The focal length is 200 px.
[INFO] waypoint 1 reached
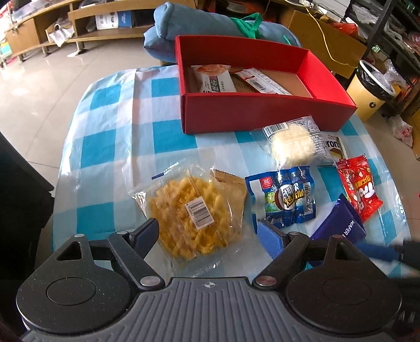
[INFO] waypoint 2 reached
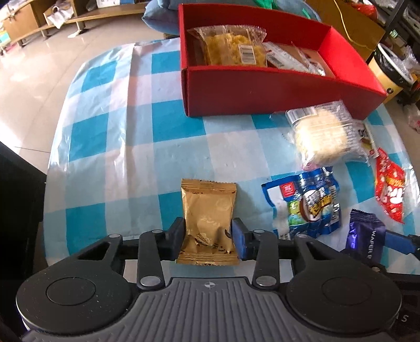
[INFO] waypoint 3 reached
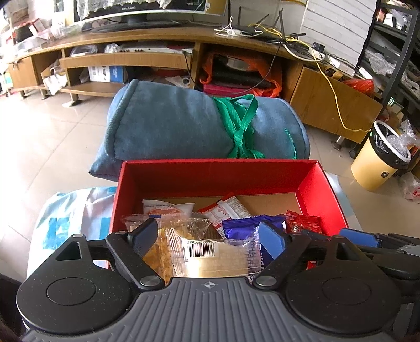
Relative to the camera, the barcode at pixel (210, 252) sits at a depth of 169 millimeters.
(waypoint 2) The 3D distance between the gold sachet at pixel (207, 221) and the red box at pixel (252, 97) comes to 133 millimeters.
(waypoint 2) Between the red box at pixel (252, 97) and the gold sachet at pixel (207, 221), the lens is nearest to the gold sachet.
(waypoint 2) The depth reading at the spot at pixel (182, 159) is 195 millimeters.
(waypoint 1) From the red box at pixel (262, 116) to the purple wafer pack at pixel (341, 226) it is 185 millimeters.
